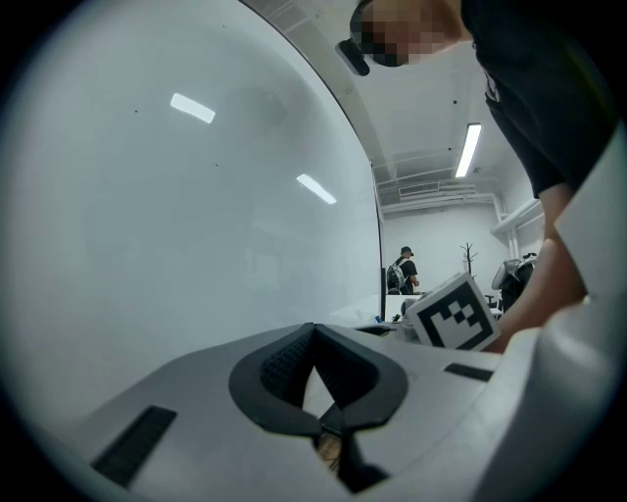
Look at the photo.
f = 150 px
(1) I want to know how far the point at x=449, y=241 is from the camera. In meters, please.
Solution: Approximately 2.805 meters.
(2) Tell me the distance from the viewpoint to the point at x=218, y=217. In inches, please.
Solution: Around 4.5 inches.
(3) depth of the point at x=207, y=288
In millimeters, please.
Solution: It's about 104 millimeters away.
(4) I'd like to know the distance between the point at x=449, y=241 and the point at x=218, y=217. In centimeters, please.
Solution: Straight line: 426.7 centimeters.
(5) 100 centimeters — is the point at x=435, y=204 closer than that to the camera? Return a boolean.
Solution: False
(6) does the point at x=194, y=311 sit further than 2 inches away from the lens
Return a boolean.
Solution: True
